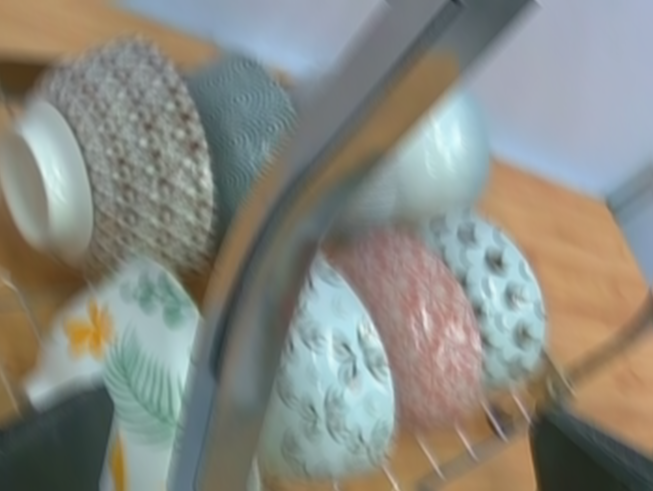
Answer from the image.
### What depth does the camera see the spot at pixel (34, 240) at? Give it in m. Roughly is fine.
0.32 meters

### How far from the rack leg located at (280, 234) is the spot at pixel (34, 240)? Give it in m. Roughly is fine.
0.23 meters

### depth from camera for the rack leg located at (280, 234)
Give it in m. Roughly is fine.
0.13 meters

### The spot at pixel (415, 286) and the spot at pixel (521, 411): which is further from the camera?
the spot at pixel (521, 411)

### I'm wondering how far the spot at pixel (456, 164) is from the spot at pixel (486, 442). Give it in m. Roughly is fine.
0.21 meters

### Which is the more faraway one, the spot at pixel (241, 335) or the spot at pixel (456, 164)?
the spot at pixel (456, 164)

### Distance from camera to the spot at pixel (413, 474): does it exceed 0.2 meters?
yes

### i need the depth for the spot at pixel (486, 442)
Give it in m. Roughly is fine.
0.53 meters

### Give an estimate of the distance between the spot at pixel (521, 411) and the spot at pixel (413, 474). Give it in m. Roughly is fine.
0.14 meters

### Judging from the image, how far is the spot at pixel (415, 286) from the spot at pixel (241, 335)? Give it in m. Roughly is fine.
0.22 meters

